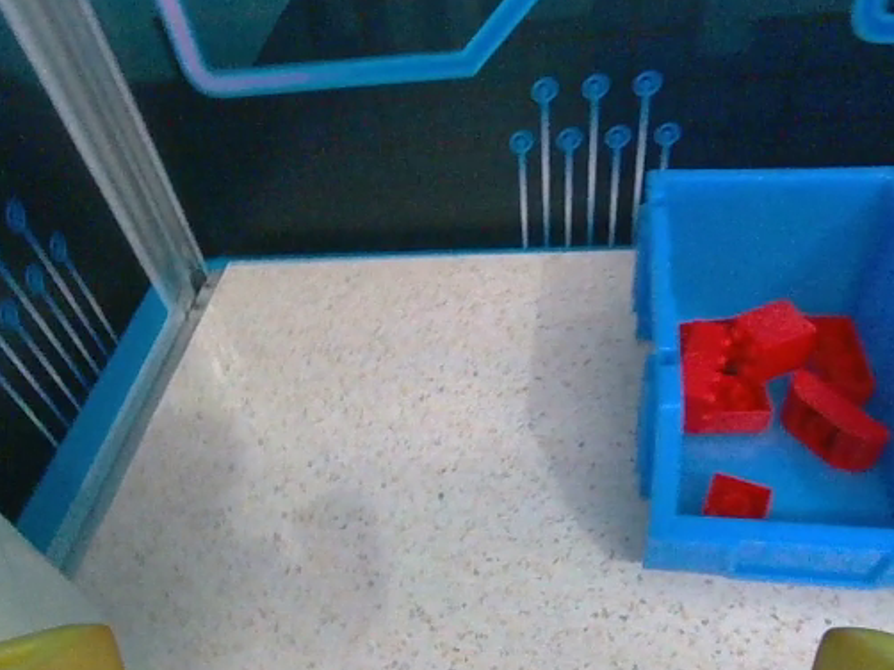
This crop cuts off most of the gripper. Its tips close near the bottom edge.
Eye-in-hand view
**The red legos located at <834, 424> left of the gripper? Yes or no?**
no

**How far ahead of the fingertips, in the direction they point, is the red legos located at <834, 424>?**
0.284 m

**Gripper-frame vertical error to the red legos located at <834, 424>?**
0.114 m down

